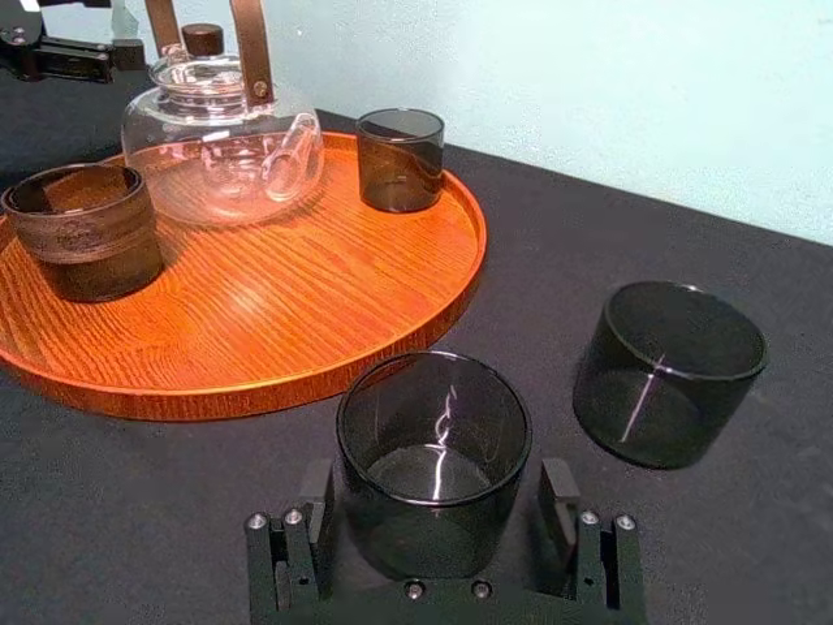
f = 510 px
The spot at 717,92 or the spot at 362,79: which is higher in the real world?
the spot at 717,92
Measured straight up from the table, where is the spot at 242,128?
7.4 centimeters
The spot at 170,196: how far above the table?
3.3 centimeters
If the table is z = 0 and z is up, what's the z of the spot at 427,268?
0.0 centimeters
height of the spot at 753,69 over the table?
10.4 centimeters
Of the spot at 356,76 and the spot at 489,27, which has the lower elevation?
the spot at 356,76
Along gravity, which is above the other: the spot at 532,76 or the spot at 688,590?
the spot at 532,76
